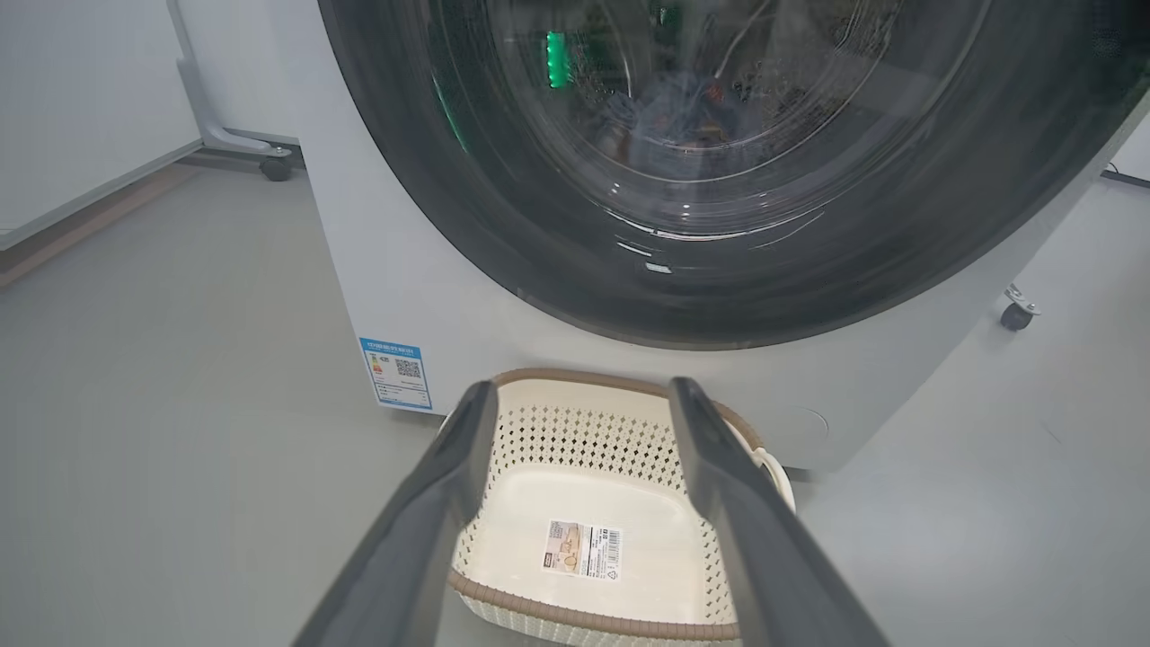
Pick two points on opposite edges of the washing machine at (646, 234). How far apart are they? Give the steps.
Actual size ≈ 54.3 cm
Endpoints: (325, 234), (1049, 234)
Size in pixels = 1049 - 325 = 724 px
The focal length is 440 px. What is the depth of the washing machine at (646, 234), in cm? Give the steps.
Depth = focal length * actual size / size in pixels = 440 * 54.3 / 724 = 33.0 cm
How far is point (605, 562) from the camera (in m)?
0.420
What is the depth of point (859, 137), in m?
0.291
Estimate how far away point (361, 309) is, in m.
0.412
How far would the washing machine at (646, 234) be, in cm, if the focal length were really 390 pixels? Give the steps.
Depth = focal length * actual size / size in pixels = 390 * 54.3 / 724 = 29.2 cm
